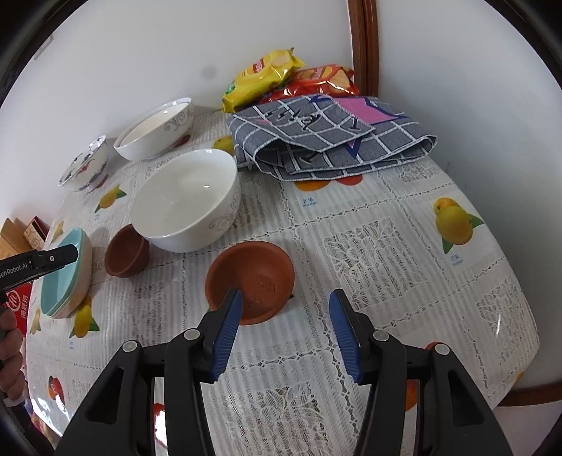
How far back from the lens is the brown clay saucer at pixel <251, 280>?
about 7.0 in
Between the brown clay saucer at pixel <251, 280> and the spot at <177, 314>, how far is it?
about 3.3 in
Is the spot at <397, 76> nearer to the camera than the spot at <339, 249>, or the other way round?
the spot at <339, 249>
